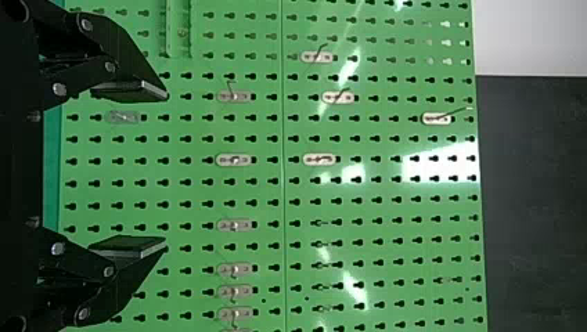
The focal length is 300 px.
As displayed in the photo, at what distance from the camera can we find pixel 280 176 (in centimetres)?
71.9

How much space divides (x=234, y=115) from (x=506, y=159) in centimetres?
112.0

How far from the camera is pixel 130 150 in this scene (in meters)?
0.69

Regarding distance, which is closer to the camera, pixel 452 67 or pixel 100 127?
pixel 100 127

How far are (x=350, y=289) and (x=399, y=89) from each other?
0.52 m

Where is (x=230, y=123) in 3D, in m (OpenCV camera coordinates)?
(-0.149, -0.106, 0.715)

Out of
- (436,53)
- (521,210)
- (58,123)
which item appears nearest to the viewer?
(58,123)

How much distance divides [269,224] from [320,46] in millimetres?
459

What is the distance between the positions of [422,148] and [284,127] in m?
0.35

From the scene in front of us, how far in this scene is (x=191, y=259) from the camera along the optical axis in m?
0.69

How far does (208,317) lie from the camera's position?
68.9 centimetres

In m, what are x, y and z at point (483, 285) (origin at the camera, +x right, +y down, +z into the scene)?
(0.485, 0.299, 0.752)

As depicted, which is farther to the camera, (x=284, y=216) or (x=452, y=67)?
(x=452, y=67)

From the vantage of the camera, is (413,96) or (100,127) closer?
(100,127)

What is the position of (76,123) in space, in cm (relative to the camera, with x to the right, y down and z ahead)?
(-49.8, -10.2, 68.3)

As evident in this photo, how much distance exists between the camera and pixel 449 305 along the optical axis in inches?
29.20

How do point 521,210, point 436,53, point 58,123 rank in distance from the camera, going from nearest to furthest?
point 58,123
point 436,53
point 521,210

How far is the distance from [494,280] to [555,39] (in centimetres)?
93.7

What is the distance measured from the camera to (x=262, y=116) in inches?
28.48

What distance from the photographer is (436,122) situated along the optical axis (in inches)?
30.09

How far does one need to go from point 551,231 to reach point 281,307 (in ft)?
4.13

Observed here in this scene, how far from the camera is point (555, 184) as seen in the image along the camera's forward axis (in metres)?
1.26

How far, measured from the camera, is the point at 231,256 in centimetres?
69.9
